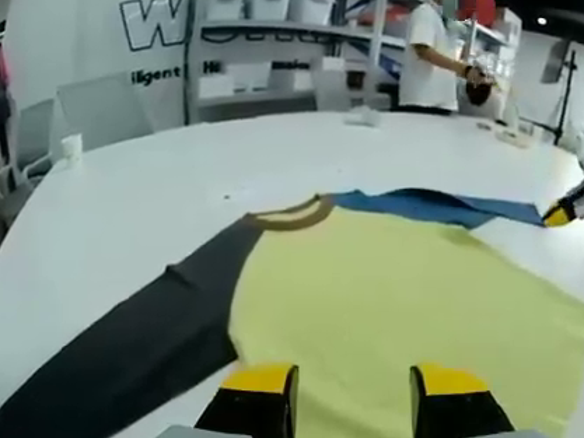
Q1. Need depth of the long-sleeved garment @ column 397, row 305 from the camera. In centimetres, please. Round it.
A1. Looks like 27 centimetres.

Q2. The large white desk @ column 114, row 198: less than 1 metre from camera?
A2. yes

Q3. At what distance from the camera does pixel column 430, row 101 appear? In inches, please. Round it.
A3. It's 56 inches away.

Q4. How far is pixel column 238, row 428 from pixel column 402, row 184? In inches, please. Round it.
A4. Around 21 inches, point to point.

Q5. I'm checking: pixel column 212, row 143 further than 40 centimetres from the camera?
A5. yes

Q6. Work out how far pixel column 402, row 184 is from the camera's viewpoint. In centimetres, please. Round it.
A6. Its depth is about 54 centimetres.

